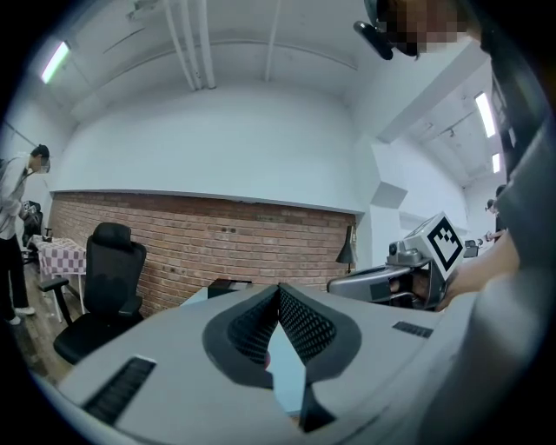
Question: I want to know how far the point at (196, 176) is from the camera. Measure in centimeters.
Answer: 81

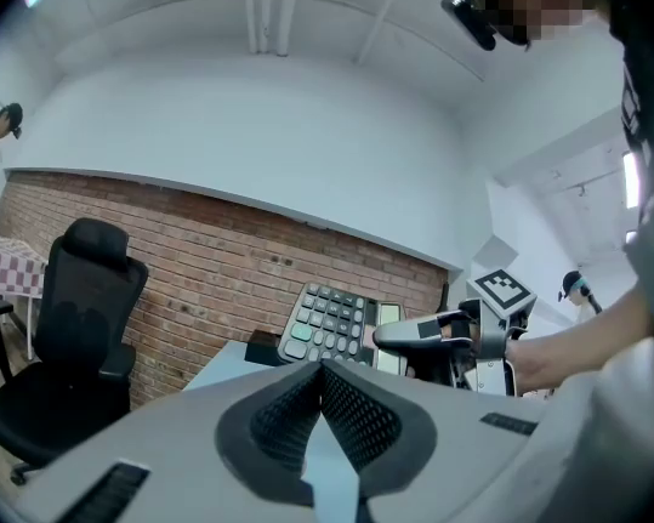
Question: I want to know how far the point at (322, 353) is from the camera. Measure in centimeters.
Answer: 18

